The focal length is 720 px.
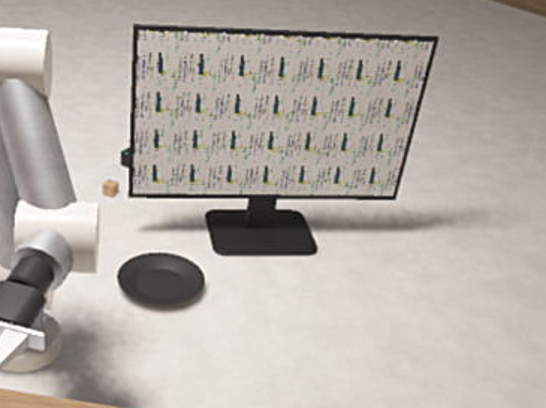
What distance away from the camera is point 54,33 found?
8.100ft

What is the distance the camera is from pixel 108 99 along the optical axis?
2043 millimetres

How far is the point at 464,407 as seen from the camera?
117.4 cm

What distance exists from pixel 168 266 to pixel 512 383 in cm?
63.9

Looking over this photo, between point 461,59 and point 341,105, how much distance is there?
4.794 ft

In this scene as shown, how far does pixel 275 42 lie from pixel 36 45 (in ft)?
1.69

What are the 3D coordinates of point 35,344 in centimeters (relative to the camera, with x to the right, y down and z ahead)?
(-26.6, 15.7, 78.0)

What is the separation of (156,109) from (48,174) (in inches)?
18.00

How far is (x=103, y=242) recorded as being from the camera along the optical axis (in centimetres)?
142.8

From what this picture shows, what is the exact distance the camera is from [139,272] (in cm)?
135.0

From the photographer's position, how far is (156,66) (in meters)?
1.29

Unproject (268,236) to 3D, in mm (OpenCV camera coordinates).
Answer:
(-10, 69, 1511)

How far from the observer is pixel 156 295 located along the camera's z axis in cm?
130.0

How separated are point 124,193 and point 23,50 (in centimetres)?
71.5

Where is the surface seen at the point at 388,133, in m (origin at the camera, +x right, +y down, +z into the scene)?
(0.225, -0.138, 1.468)

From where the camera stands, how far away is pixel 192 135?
1.38m

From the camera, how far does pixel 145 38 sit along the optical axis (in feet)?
4.15
